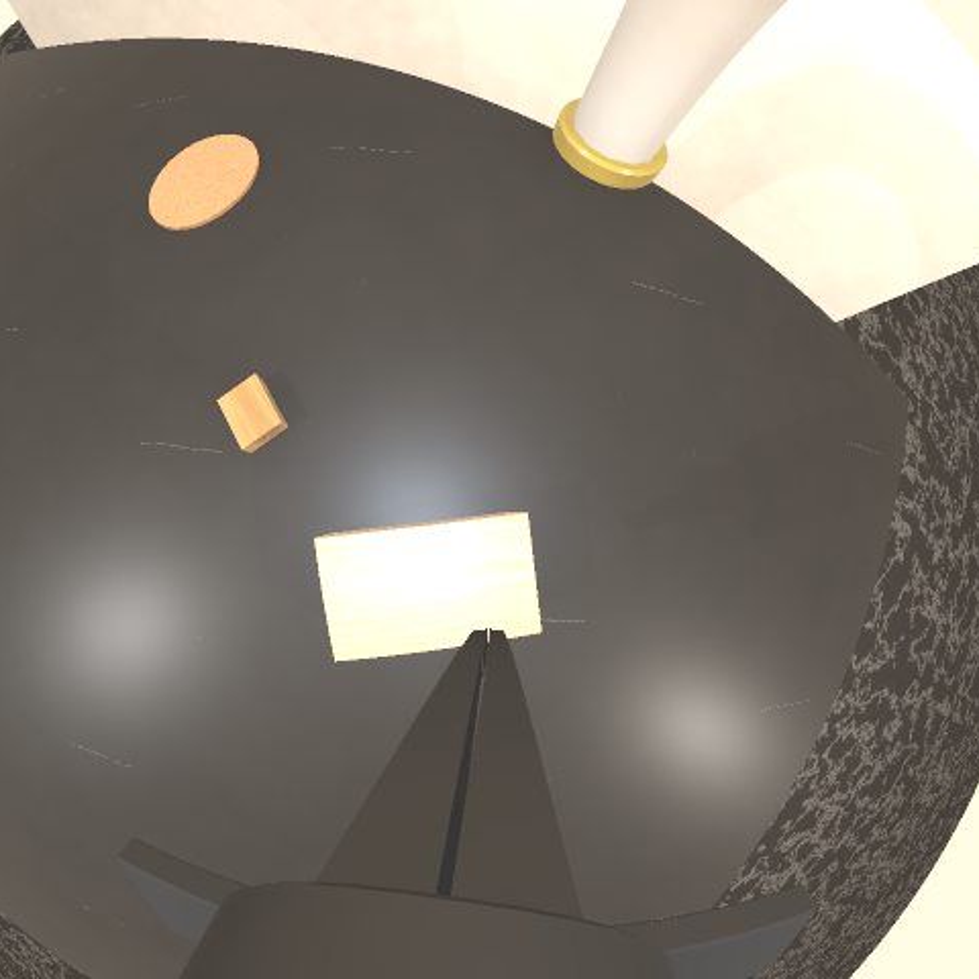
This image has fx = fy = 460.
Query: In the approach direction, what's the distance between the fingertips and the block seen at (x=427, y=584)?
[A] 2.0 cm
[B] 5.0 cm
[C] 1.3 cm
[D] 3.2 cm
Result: [B]
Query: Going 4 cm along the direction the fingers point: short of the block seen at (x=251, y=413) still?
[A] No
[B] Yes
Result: [B]
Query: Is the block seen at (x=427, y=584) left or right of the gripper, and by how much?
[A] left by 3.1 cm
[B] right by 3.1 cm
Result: [A]
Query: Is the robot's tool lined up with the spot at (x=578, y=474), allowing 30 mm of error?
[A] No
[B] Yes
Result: [A]
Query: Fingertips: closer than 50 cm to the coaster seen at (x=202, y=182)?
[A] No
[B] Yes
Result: [B]
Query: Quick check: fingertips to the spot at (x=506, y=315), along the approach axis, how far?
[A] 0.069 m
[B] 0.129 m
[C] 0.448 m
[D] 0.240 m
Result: [B]
